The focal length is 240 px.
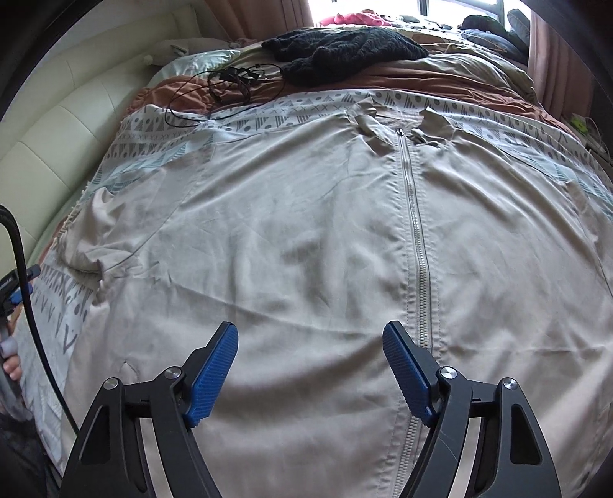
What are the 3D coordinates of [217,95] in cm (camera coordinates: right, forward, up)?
(-28.3, 55.1, 51.9)

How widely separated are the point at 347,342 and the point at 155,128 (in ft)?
2.461

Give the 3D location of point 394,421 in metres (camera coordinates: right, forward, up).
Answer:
(0.054, 0.118, -0.100)

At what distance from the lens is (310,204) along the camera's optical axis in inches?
9.92

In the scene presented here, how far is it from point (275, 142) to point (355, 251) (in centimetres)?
24.8

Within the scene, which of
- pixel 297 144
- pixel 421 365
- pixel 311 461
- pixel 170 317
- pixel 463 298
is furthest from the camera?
pixel 297 144

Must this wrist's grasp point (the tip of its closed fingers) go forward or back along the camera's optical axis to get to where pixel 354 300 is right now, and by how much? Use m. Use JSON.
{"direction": "forward", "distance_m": 0.042}

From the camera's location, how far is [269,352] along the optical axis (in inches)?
6.33

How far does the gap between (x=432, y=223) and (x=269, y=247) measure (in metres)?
0.166

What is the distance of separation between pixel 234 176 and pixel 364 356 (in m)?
0.283

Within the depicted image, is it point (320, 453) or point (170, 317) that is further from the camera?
point (170, 317)

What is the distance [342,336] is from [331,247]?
82 mm

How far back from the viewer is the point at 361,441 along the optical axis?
0.114m

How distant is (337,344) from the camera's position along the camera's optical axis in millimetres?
155

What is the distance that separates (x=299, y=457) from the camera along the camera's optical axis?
11.2 cm

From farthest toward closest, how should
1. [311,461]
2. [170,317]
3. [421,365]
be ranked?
[170,317] → [311,461] → [421,365]

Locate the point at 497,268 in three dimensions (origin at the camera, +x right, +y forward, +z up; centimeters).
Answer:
(17.9, 17.2, -0.5)

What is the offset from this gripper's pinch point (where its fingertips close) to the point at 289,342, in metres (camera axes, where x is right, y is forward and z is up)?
(-0.015, 0.034, -0.020)

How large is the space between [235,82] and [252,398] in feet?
2.619

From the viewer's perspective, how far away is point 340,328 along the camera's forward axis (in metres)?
0.163

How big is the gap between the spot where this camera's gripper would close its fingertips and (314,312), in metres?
0.044

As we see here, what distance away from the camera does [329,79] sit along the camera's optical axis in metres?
0.486

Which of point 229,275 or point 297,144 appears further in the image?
point 297,144

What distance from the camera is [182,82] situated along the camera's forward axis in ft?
1.718

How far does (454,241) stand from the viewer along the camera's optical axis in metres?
0.198

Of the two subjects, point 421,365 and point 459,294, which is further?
point 459,294

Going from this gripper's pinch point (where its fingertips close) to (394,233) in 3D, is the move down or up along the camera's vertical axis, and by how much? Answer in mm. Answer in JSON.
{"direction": "up", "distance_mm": 64}
